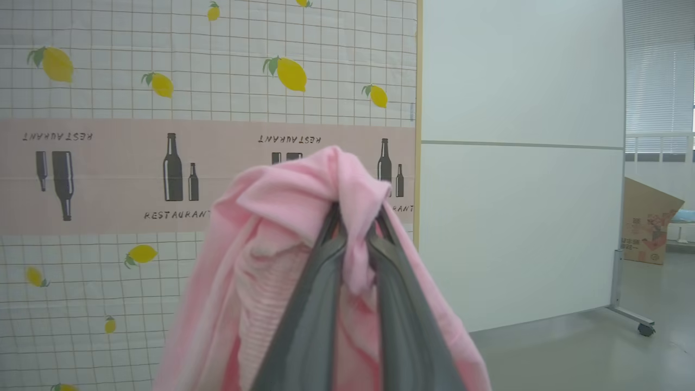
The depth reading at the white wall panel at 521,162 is 1064 millimetres.
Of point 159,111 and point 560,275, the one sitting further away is point 560,275.
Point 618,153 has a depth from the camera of 1165 millimetres.
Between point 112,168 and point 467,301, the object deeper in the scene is point 467,301.
